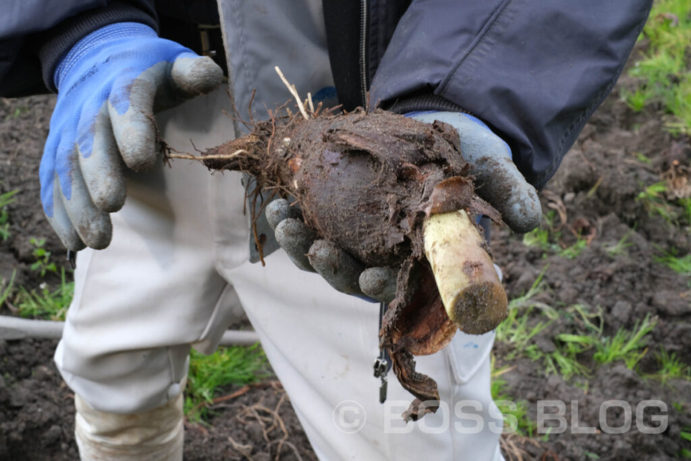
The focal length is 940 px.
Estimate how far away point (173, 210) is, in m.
0.70
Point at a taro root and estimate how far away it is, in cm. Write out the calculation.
Pixel: (387, 219)
Endpoints: (293, 89), (484, 329)
Size in pixels = √((484 - 293)² + (329 - 89)²) = 307 px
True size ≈ 18.0 cm
Depth = focal length × true size / size in pixels = 940 × 18.0 / 307 = 55.1 cm
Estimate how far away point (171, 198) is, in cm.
70.0
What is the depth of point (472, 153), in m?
0.57
